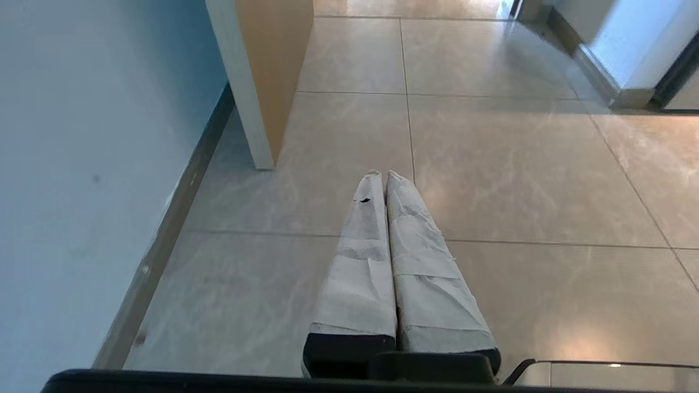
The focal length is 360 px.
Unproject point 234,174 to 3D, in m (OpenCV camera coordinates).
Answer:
(-0.323, -0.078, 1.014)

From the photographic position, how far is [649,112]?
3.884ft

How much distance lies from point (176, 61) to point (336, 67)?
65.7 cm

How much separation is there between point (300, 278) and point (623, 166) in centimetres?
98.3

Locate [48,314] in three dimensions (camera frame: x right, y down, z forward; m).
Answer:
(-0.453, 0.171, 0.537)

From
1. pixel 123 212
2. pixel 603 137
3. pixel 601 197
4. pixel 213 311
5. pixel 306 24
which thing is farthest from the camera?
pixel 306 24

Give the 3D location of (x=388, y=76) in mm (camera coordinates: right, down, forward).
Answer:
(154, -472, 1336)

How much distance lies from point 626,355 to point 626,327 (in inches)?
2.56

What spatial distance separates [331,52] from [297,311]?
110.4 cm

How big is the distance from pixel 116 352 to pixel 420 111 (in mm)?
1046

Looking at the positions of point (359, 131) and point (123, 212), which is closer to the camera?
point (123, 212)

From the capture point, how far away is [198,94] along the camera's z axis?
0.993 meters

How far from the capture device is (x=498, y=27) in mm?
1591

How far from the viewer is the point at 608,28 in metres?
1.235

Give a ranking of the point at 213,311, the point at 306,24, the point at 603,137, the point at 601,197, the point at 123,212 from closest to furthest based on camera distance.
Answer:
the point at 123,212 → the point at 213,311 → the point at 601,197 → the point at 603,137 → the point at 306,24

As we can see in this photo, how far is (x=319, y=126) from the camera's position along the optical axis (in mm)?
1149

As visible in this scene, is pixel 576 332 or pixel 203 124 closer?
pixel 576 332

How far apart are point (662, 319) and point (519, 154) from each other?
0.529 m

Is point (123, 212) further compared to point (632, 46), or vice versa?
point (632, 46)

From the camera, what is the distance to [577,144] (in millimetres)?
1087

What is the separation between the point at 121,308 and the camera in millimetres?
696

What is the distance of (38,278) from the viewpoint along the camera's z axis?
20.35 inches

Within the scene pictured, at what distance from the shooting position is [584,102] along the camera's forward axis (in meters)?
1.226
